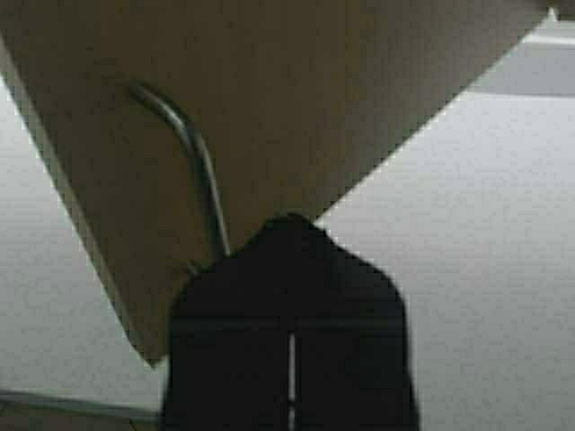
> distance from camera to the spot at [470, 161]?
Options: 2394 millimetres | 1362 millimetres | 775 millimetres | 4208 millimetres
775 millimetres
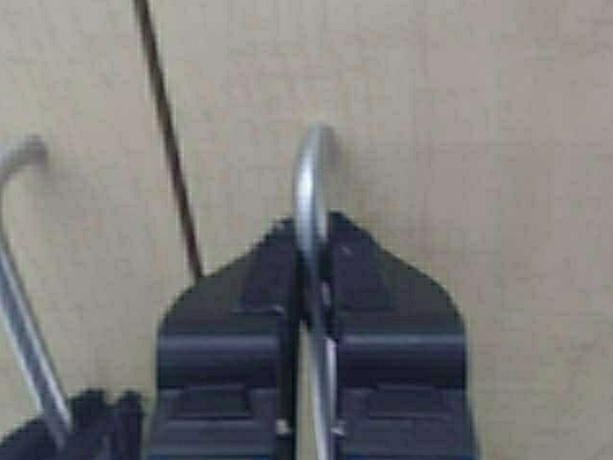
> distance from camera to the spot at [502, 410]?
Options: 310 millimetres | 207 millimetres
207 millimetres
